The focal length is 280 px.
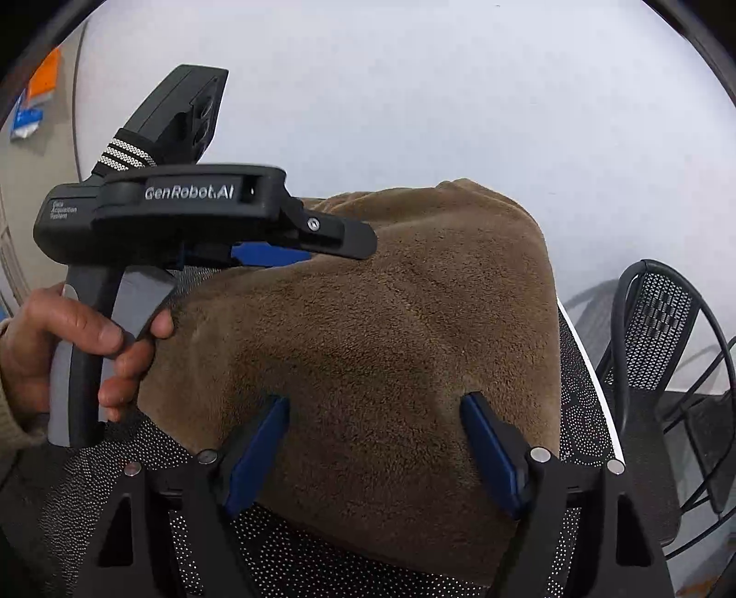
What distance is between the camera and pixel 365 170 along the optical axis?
1.920 ft

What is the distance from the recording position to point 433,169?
21.84 inches

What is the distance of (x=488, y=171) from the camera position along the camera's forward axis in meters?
0.528

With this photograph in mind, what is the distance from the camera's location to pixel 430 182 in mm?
573

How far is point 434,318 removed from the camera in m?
0.139

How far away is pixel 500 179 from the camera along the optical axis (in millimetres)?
531
